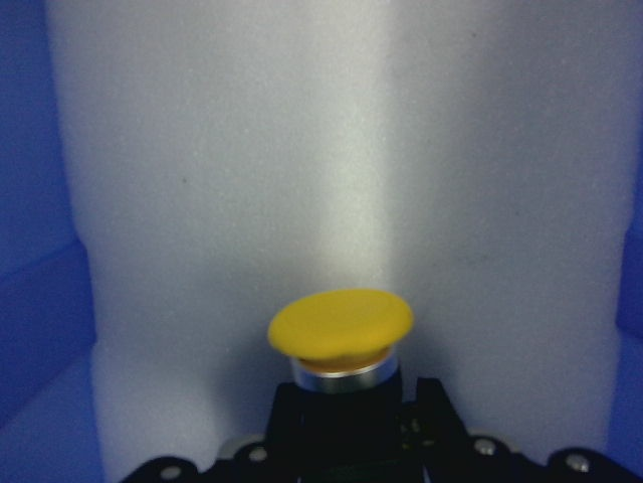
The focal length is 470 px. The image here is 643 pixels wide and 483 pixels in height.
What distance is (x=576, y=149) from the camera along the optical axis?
5.66 inches

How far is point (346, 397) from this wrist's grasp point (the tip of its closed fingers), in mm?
42

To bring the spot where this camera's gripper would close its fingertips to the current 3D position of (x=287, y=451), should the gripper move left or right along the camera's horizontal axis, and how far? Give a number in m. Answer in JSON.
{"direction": "left", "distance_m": 0.021}

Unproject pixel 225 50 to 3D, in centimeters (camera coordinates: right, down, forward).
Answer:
(-2.8, -5.5, 13.5)

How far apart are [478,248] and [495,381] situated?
0.155 ft

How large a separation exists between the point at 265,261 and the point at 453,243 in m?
0.060

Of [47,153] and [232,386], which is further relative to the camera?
[232,386]

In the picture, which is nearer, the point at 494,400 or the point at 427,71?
the point at 427,71

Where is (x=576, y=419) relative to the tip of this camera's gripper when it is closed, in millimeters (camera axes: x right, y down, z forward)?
(76, 4, 2)

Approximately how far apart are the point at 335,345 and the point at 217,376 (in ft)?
0.172

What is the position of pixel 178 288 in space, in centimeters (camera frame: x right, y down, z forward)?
(-4.6, 1.5, 14.8)

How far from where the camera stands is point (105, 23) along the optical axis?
13.1 centimetres

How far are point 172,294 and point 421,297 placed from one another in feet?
0.261

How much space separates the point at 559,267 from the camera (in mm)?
151

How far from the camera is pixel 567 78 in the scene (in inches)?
5.50

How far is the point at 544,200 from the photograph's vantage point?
14.7cm

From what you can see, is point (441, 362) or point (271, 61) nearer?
point (271, 61)

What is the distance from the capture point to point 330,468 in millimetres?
118

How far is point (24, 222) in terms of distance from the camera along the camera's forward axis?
4.68 inches

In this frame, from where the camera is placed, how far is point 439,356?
15.6 centimetres

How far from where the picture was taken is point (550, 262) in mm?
151

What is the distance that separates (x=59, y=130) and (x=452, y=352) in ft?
0.457

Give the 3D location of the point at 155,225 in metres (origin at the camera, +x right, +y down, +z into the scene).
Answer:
(-0.052, -0.005, 0.143)

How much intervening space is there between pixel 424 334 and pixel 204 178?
8.6cm
